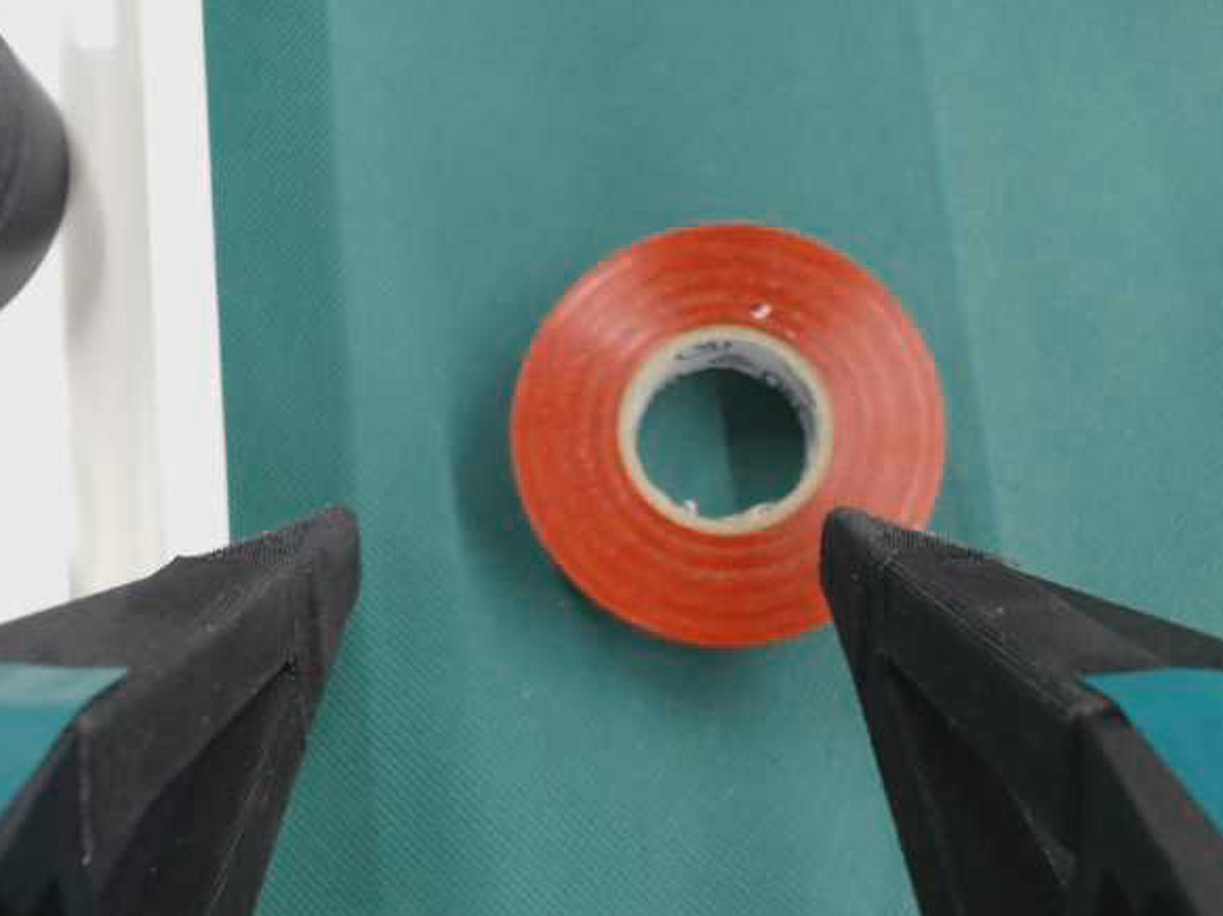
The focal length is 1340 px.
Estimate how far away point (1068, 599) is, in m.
0.119
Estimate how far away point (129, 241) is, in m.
0.257
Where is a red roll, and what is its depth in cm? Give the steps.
Pixel: (758, 302)
Edge pixels: (574, 582), (871, 279)
Size in the image = √((871 - 574)² + (582 - 279)²) = 424 px
True size ≈ 7.3 cm
Distance = focal length × true size / size in the image = 1340 × 7.3 / 424 = 23.1 cm
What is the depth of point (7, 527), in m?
0.248
